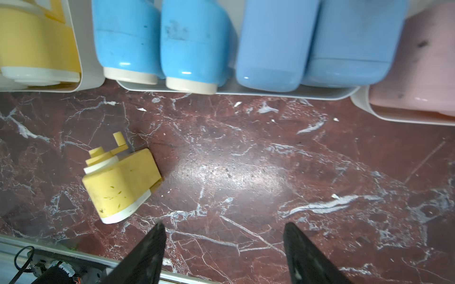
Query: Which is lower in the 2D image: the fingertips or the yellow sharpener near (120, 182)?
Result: the fingertips
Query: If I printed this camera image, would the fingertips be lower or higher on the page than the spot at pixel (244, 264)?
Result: higher
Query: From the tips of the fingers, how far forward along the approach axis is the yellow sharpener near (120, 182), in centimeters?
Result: about 8.5 cm
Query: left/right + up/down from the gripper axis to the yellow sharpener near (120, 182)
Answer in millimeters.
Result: left 124 mm; down 40 mm
